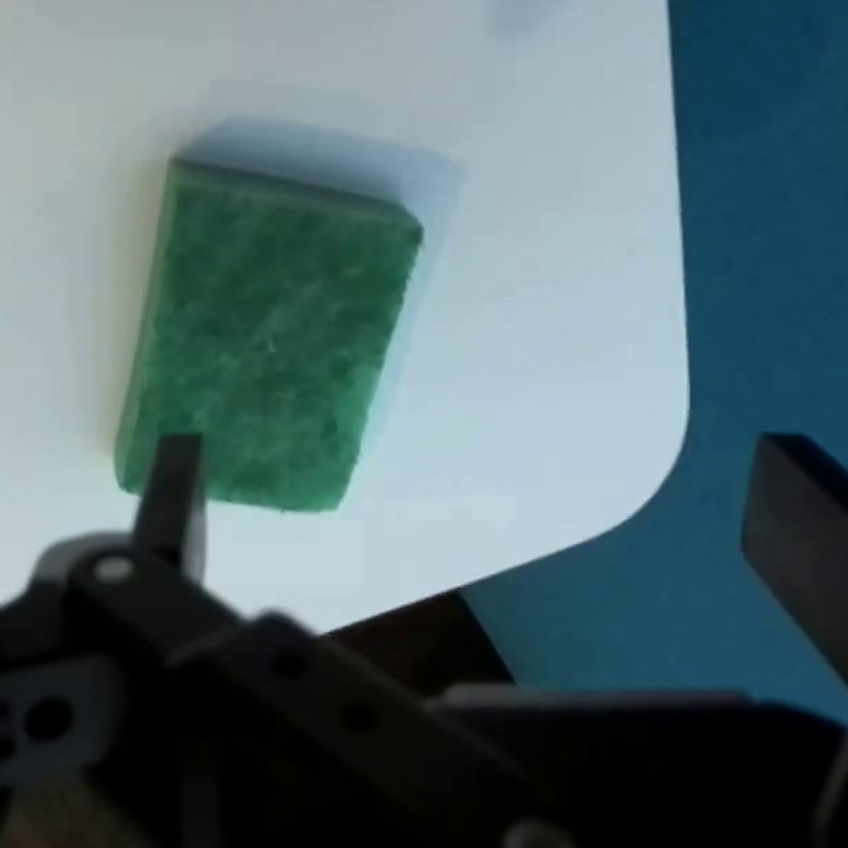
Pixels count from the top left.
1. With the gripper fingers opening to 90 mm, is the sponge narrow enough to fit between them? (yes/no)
Yes.
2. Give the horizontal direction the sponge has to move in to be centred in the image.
right
